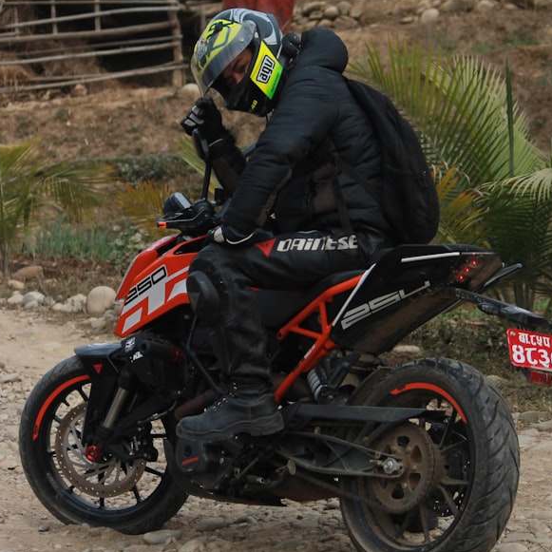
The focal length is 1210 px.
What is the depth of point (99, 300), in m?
10.711
